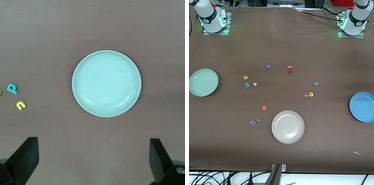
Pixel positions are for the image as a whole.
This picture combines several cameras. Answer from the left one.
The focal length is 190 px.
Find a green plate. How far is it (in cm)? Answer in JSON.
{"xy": [106, 84], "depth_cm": 56.2}
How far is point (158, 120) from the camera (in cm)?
58.6
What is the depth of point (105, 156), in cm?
61.8
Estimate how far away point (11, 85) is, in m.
0.57
